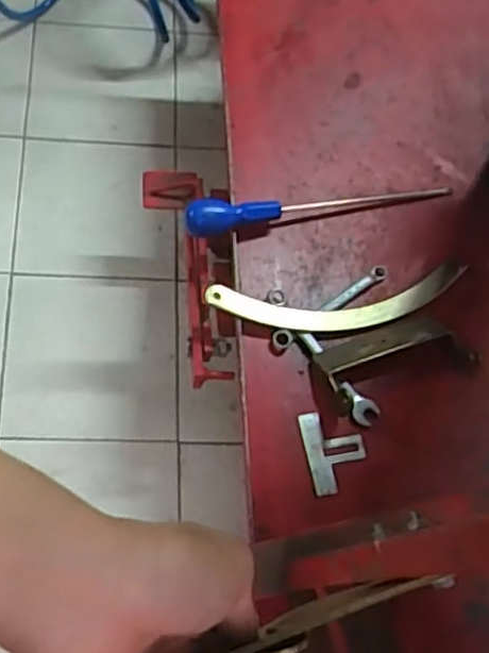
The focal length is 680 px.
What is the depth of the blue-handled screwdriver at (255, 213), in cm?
66.1
